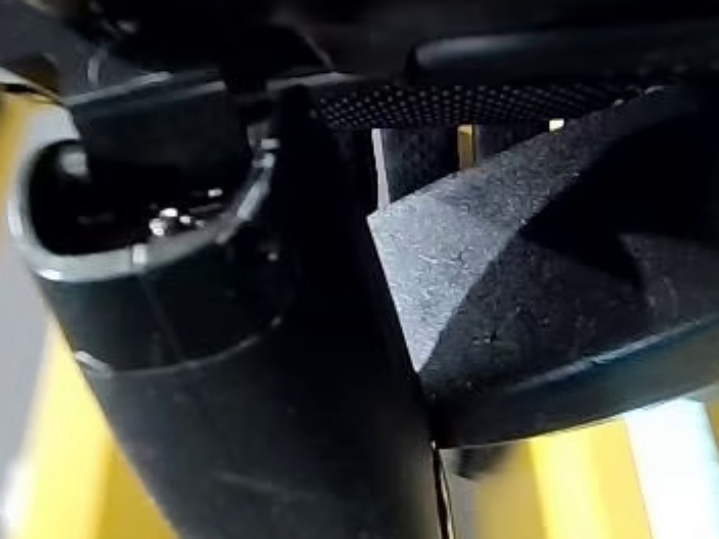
Between point (666, 348) and point (691, 64), the greater distance from the camera belongs to point (666, 348).
Of point (205, 360) and point (707, 372), the more remote from the camera is point (707, 372).
Along the camera's viewing axis, point (489, 107) is 7.5 cm out.
